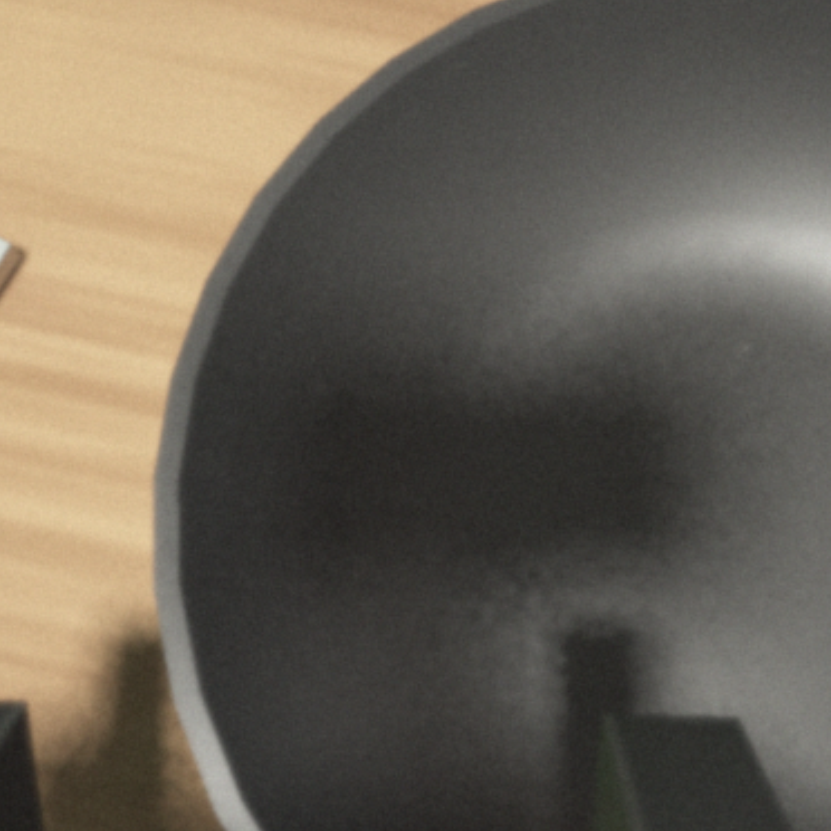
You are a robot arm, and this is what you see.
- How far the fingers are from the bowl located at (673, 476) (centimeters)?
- 7.7cm.
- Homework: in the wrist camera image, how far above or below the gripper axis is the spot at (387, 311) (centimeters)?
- Up by 3.2cm.
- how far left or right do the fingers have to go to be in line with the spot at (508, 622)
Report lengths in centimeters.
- Right by 2.1cm.
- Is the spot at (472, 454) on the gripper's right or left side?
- Right.
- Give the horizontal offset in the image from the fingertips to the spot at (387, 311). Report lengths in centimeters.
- Right by 0.4cm.
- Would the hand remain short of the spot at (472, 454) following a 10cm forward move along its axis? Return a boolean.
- False
